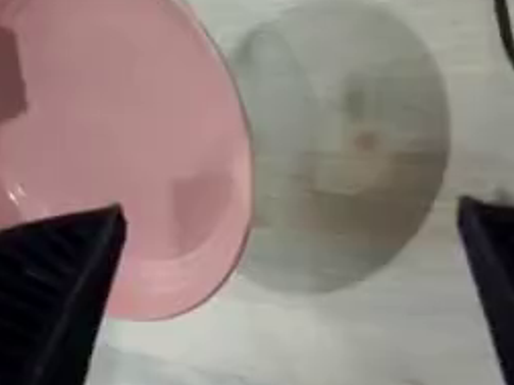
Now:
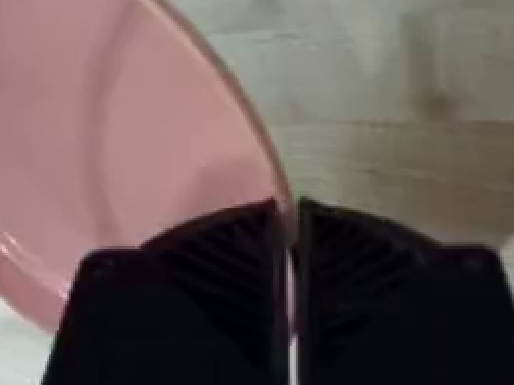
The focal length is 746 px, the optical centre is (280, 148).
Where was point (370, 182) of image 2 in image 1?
[309, 198]
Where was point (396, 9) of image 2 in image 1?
[340, 67]
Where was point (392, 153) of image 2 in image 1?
[330, 176]
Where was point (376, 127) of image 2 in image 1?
[319, 156]
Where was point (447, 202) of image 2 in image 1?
[368, 214]
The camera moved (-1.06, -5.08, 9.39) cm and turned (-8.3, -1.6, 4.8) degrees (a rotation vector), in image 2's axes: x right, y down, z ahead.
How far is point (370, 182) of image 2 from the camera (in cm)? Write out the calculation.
Match in image 1: (309, 198)
Lens distortion: small
Corrected for the turn = (309, 198) rotated by (8.3, 1.6, -4.8) degrees = (330, 86)
Parallax in y = 86 - 182 = -96 px
Pixels from centre = 86 - 148 = -62 px
Depth = (focal length × move down - pixels from centre × move ahead) / parallax = (746 × (-5.08) - (-62) × 9.39) / (-96) = (-3789.68 - (-582.18)) / (-96) = -3207.5 / (-96) = 33.4 cm
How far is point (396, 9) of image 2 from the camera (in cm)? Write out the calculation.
Match in image 1: (340, 67)
Lens distortion: small
Corrected for the turn = (340, 67) rotated by (8.3, 1.6, -4.8) degrees = (351, -51)
Parallax in y = -51 - 9 = -60 px
Pixels from centre = -51 - 148 = -199 px
Depth = (focal length × move down - pixels from centre × move ahead) / parallax = (746 × (-5.08) - (-199) × 9.39) / (-60) = (-3789.68 - (-1868.61)) / (-60) = -1921.07 / (-60) = 32.0 cm
